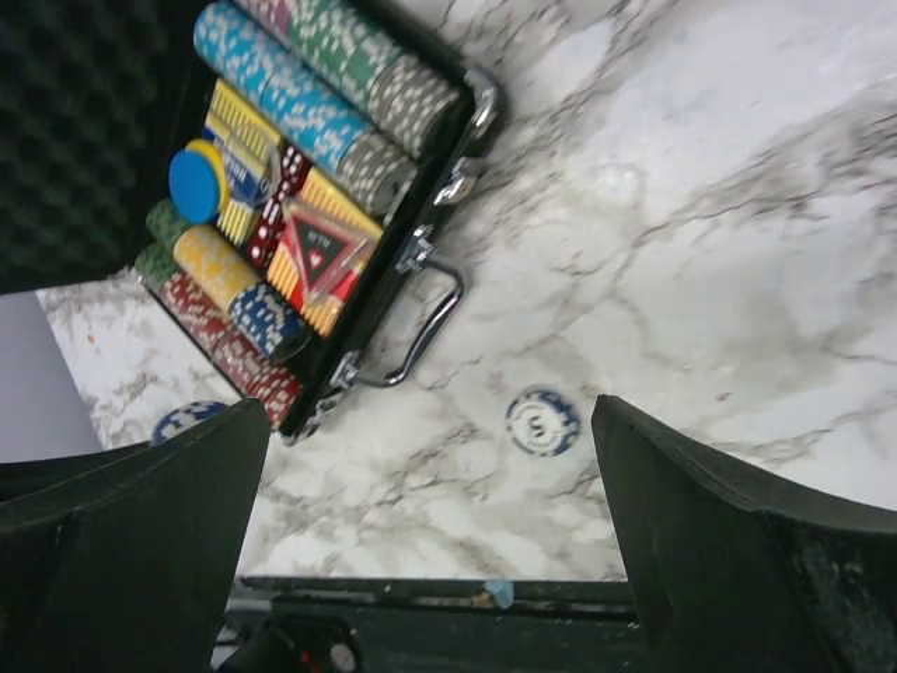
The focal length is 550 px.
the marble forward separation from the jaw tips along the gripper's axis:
13 centimeters
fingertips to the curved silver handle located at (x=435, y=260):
18 centimeters
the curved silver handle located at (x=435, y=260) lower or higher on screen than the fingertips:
higher
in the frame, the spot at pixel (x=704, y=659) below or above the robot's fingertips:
below
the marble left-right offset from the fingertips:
right by 12 centimeters
